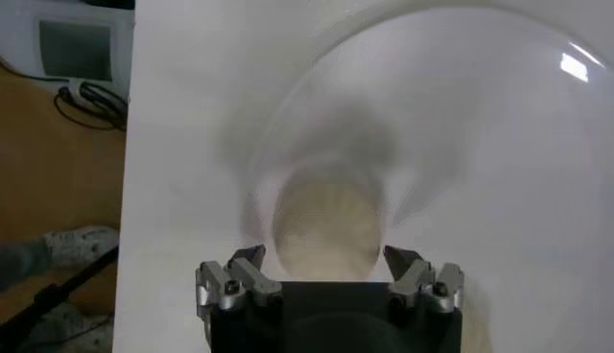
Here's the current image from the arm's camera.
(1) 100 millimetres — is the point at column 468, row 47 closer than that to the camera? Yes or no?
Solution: No
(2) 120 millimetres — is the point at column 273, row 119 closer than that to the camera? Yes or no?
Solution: No
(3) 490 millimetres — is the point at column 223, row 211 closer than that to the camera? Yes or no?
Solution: Yes
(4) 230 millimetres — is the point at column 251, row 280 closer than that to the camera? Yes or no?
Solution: Yes
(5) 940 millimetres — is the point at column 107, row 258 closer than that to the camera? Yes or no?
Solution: Yes
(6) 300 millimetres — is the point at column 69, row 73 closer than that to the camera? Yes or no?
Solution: No
